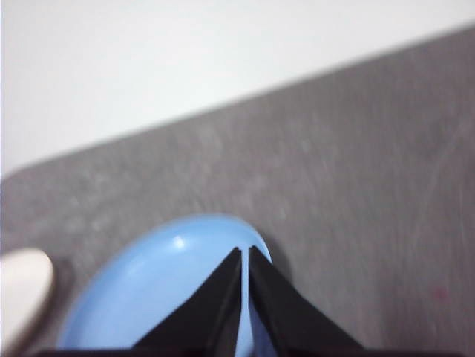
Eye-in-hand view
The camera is 22.0cm above the work surface.
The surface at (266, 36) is 9.0cm above the work surface.
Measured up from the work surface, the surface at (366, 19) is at 5.7cm.
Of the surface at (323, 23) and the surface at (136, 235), the surface at (136, 235) is lower.
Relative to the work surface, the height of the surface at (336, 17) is 7.8cm.
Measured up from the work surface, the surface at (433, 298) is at 0.0cm.
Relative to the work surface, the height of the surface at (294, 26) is 8.8cm.
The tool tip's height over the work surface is 13.3cm.
